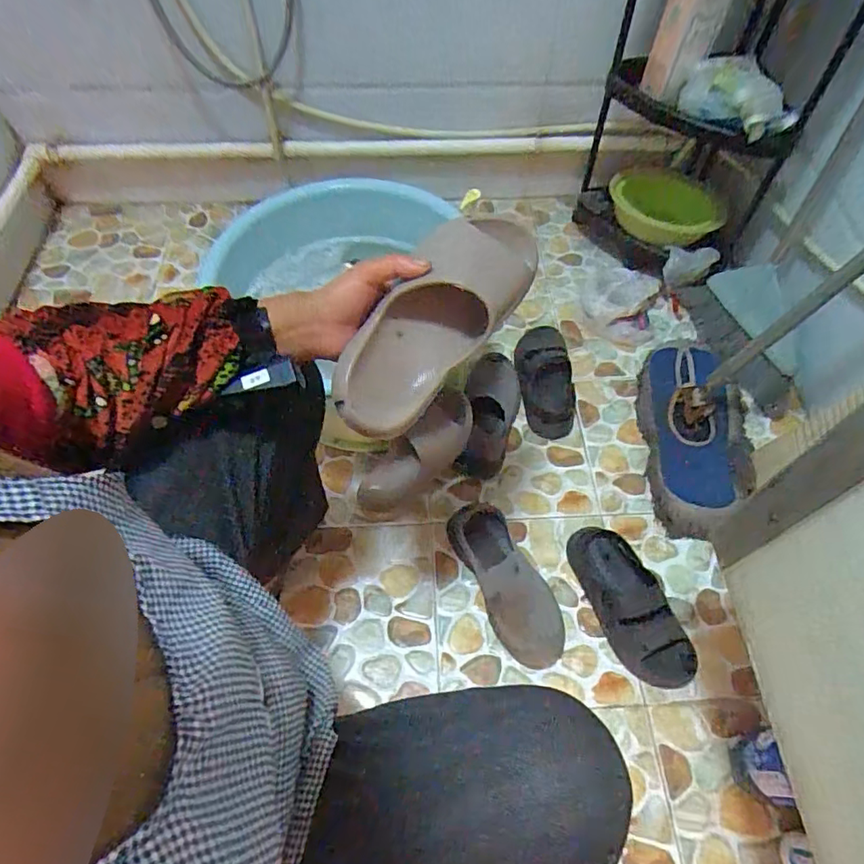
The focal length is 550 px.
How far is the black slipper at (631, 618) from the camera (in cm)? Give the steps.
Edges: (589, 527), (674, 689)
Actual size parallel to the image plane ≈ 28.1 cm
Size in the image = √((674 − 589)² + (689 − 527)²) = 183 px
Distance = focal length × actual size ÷ size in the image = 550 × 28.1 ÷ 183 = 84.5 cm
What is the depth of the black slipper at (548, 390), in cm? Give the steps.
Edges: (533, 327), (558, 439)
Actual size parallel to the image plane ≈ 22.3 cm
Size in the image = √((558 − 533)² + (439 − 327)²) = 115 px
Distance = focal length × actual size ÷ size in the image = 550 × 22.3 ÷ 115 = 106.7 cm
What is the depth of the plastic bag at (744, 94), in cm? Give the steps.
Edges: (677, 110), (795, 110)
Actual size parallel to the image plane ≈ 19.9 cm
Size in the image = 795 − 677 = 118 px
Distance = focal length × actual size ÷ size in the image = 550 × 19.9 ÷ 118 = 92.8 cm
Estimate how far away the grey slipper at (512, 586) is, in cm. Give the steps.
Edges: (469, 504), (550, 667)
Actual size parallel to the image plane ≈ 29.1 cm
Size in the image = √((550 − 469)² + (667 − 504)²) = 182 px
Distance = focal length × actual size ÷ size in the image = 550 × 29.1 ÷ 182 = 87.9 cm
